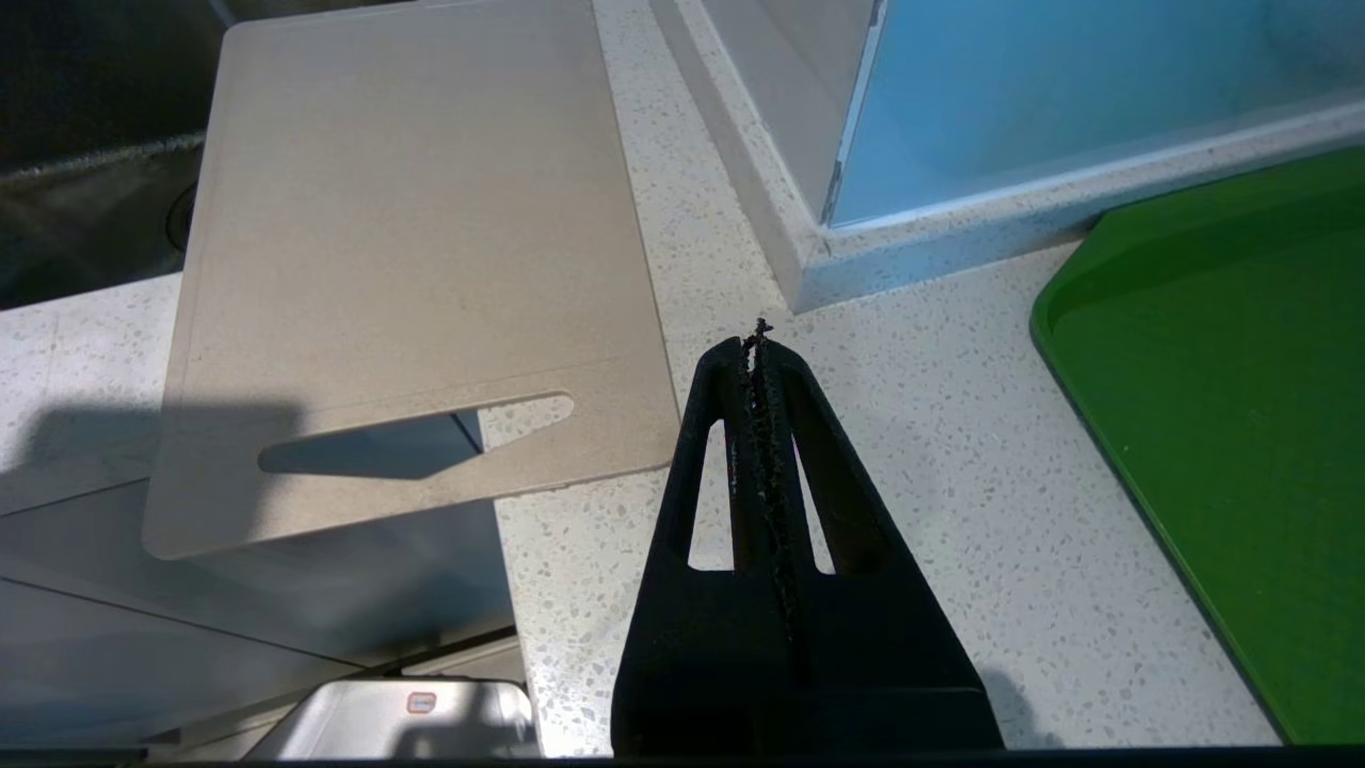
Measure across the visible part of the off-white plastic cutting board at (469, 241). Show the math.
Real size: about 26.7 cm
Edges: (180, 296), (634, 211)
Size in pixels = sqrt((634 - 180)^2 + (296 - 211)^2) = 462 px
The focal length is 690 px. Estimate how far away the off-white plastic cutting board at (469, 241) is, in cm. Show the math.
Distance = focal length * real size / size in pixels = 690 * 26.7 / 462 = 39.9 cm
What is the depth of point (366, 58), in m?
0.481
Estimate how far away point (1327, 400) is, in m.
0.338
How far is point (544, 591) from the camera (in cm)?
29.7
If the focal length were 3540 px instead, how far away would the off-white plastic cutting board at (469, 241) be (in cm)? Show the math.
Distance = focal length * real size / size in pixels = 3540 * 26.7 / 462 = 204.6 cm
